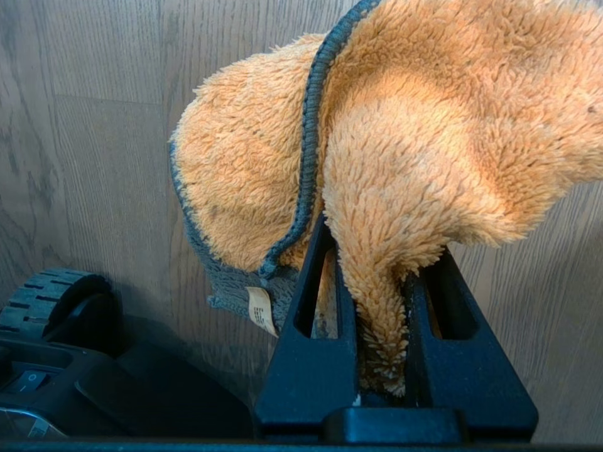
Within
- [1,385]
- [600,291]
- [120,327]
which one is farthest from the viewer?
[120,327]

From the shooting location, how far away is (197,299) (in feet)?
1.74

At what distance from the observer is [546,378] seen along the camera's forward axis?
1.613 feet

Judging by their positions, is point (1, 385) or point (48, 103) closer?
point (1, 385)

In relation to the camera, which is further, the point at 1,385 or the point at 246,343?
the point at 246,343

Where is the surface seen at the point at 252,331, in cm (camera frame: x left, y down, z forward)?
(6.3, 13.7, 53.3)

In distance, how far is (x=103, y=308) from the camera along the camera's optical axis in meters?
0.52

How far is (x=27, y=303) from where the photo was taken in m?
0.44

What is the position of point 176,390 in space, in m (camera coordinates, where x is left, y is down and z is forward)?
(0.147, 0.195, 0.492)

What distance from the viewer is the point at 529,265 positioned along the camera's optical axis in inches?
17.59

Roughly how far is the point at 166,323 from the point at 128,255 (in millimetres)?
102

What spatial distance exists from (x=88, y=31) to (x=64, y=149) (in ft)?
0.45

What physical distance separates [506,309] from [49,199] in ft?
1.88

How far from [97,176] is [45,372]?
236mm

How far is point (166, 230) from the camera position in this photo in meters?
0.51

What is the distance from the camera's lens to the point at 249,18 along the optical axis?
1.373 ft

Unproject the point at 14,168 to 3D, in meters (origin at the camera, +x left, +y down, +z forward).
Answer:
(0.343, -0.069, 0.517)

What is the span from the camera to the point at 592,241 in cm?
43.2

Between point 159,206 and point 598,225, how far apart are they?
1.673 feet

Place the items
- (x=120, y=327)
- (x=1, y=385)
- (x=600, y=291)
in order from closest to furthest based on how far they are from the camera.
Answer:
(x=1, y=385) → (x=600, y=291) → (x=120, y=327)

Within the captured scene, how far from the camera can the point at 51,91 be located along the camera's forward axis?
481 millimetres

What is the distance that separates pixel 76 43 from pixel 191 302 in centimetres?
32.2
